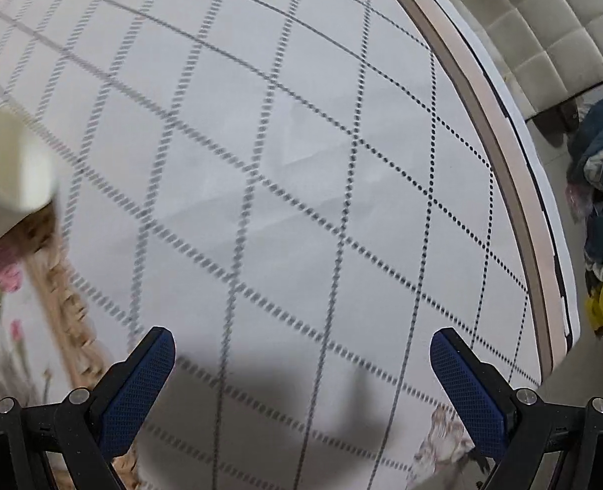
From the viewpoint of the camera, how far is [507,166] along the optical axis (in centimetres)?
20.2

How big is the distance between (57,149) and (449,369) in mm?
245

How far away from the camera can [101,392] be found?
0.215 feet

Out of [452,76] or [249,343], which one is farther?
[452,76]

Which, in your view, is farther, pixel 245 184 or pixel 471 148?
pixel 471 148

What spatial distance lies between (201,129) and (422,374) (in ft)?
0.69

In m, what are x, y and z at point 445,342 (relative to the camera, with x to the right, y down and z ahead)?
(0.051, 0.035, 0.098)

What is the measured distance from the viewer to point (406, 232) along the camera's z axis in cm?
18.4

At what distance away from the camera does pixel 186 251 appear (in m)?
0.16

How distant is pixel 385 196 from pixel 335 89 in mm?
77

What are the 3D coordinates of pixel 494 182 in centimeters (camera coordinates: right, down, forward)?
(14.7, -4.8, 19.8)

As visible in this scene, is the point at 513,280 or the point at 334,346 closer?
the point at 334,346

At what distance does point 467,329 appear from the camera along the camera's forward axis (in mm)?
190

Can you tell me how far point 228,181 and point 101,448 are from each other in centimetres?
14.4

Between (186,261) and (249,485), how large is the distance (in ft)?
0.52

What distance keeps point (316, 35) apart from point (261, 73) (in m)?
0.05

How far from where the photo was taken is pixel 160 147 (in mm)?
161

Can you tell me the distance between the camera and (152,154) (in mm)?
160

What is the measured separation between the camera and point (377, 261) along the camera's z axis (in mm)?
180

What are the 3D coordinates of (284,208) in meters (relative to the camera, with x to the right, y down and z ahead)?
(-0.010, -0.020, 0.172)

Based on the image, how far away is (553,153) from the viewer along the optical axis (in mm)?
1095
